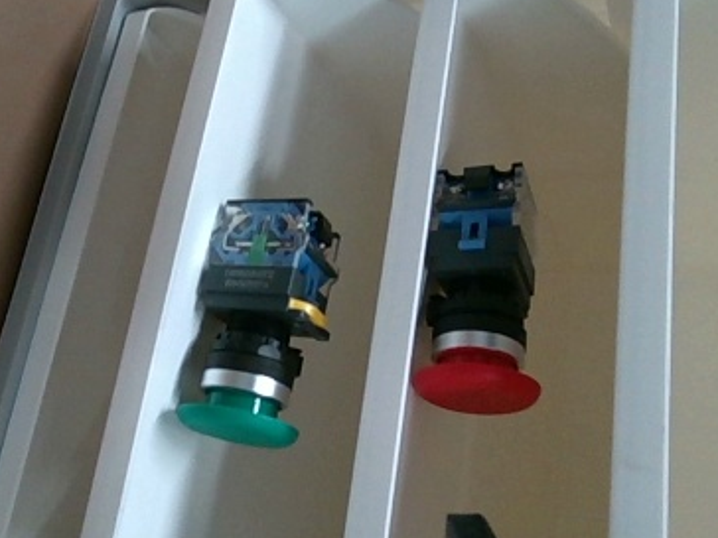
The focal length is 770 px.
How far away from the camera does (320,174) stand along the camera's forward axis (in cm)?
31.3

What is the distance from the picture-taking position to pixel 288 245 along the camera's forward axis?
24.5cm

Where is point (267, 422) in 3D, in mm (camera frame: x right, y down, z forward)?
(-28, 47, 231)

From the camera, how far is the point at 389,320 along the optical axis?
0.738ft

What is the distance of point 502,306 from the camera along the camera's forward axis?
244 millimetres

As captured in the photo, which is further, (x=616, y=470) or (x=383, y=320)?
(x=383, y=320)

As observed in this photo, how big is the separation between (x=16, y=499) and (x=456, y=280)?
16.5 centimetres

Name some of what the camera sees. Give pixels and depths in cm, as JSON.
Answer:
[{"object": "lowest drawer", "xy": [208, 162], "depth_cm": 24.6}, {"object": "green button", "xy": [255, 318], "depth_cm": 24.3}]

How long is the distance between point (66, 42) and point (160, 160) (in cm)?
6.5

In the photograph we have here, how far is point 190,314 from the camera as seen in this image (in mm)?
239

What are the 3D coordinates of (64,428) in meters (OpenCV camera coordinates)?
(-0.105, 0.057, 0.264)

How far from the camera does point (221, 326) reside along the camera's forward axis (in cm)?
25.0

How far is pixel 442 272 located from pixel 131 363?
101 millimetres

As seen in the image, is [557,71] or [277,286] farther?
[557,71]

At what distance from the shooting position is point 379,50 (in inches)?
11.92

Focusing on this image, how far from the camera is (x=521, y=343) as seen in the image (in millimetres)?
242

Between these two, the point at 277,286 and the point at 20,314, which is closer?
the point at 277,286

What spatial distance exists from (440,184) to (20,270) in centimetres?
15.9
